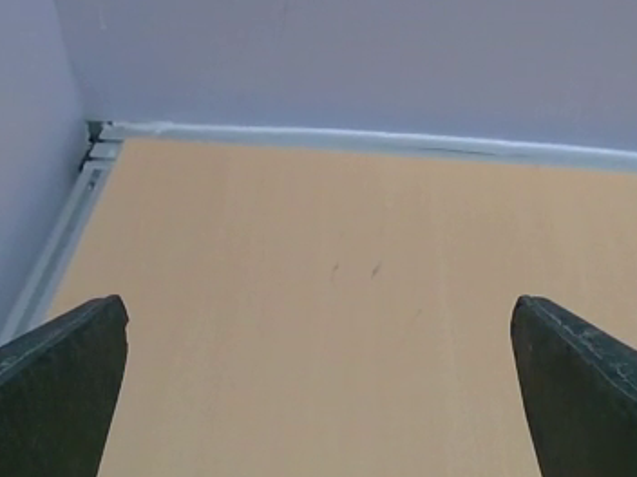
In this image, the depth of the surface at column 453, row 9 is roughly 61.6 centimeters.
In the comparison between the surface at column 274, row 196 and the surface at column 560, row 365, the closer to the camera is the surface at column 560, row 365.
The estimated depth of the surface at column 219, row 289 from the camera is 55.9 centimeters.
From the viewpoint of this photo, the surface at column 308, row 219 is 61.9 centimeters away.
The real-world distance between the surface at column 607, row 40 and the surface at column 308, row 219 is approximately 31.4 centimeters.
